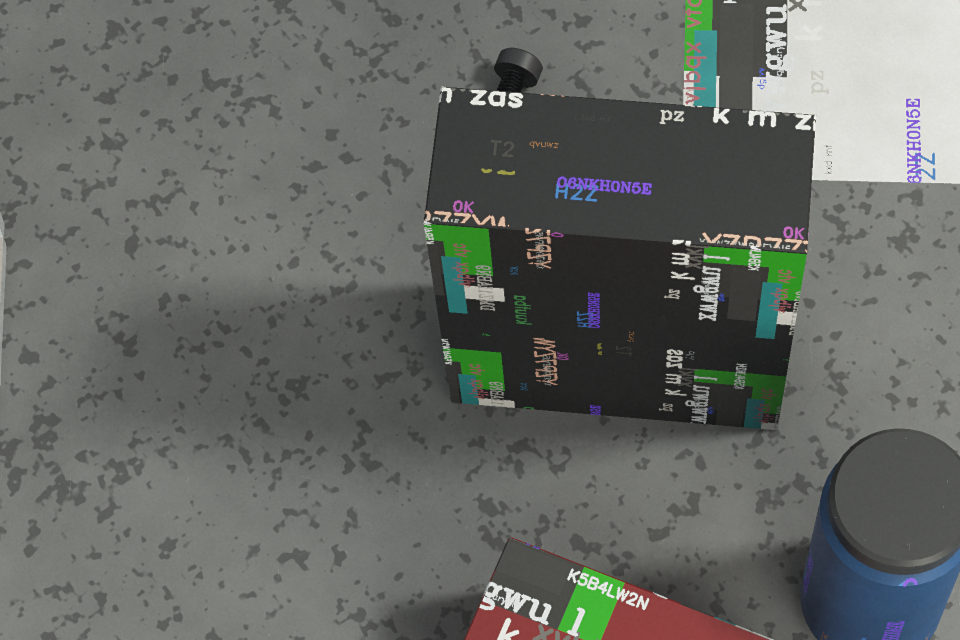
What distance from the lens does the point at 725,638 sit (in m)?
1.12

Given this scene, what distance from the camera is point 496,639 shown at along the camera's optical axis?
3.700ft

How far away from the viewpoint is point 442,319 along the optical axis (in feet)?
3.79

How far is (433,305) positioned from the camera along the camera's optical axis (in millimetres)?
1271

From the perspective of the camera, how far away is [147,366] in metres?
1.26

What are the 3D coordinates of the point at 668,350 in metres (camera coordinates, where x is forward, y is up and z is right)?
(1.161, -0.013, 0.083)

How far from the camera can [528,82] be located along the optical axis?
1306 millimetres

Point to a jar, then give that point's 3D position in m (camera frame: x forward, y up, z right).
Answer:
[885, 540], at (1.061, -0.088, 0.163)

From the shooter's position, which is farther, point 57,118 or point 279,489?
point 57,118

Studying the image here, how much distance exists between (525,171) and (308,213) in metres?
0.24

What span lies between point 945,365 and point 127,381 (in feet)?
1.27

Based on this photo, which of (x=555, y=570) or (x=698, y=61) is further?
(x=698, y=61)

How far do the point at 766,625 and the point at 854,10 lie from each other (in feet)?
1.06

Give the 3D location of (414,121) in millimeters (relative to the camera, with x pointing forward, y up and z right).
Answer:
(1310, 98, -32)

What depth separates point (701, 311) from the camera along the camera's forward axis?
1117 millimetres

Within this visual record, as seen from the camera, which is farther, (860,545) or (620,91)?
(620,91)

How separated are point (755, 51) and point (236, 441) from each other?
32.3cm

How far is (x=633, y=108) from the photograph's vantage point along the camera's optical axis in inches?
42.46
